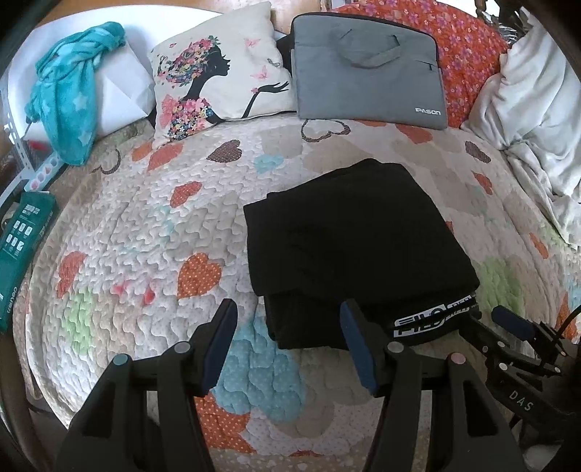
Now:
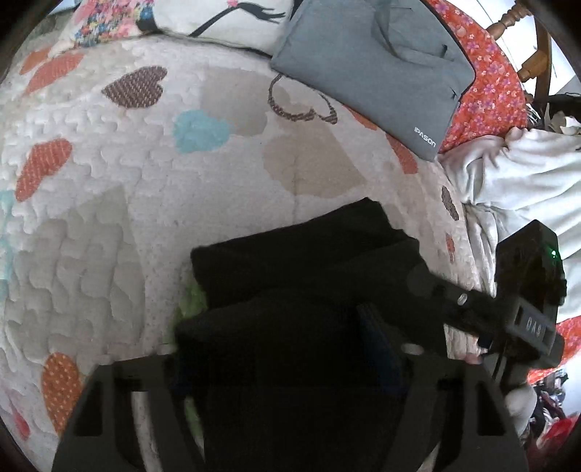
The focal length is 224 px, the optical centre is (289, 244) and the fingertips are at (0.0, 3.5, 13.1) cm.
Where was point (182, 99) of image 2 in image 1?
[254, 152]
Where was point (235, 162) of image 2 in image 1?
[288, 170]
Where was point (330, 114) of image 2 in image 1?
[344, 129]
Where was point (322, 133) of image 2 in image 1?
[339, 141]
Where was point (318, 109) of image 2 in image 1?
[334, 129]
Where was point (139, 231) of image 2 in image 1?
[246, 203]
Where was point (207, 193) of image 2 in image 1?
[276, 183]
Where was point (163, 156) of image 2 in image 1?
[252, 176]
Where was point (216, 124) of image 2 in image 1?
[275, 157]
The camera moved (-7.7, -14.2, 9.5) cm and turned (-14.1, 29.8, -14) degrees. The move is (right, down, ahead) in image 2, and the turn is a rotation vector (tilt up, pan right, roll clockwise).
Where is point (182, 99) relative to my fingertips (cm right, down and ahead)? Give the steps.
In image 1: (254, 152)
Lens distortion: too large to triangulate
Estimated depth ≈ 16.3 cm
Right of the camera ≈ -10.2 cm
Down from the camera ≈ -13.9 cm
Offset = (right, down, depth) - fingertips = (-10.2, -13.9, 16.3) - (0.0, 3.5, 13.1) = (-10.2, -17.4, 3.2) cm
Would the fingertips close on that exact spot? no
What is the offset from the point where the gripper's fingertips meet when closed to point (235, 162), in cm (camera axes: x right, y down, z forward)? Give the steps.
In image 1: (288, 170)
Lens distortion: small
Corrected for the turn = (288, 170) rotated by (14.1, -29.8, 14) degrees = (184, 71)
Shift in y = 71 - 162 = -91 px
Pixels from centre = 71 - 244 = -173 px
Depth = (focal length · move down - pixels from centre · move ahead) / shift = (224 · (-14.2) - (-173) · 9.5) / (-91) = (-3180.8 - (-1643.5)) / (-91) = -1537.3 / (-91) = 16.9 cm
Right of the camera ≈ -4.3 cm
Down from the camera ≈ -6.6 cm
Offset = (right, down, depth) - fingertips = (-4.3, -6.6, 16.9) - (0.0, 3.5, 13.1) = (-4.3, -10.1, 3.8) cm
Would the fingertips close on that exact spot? no
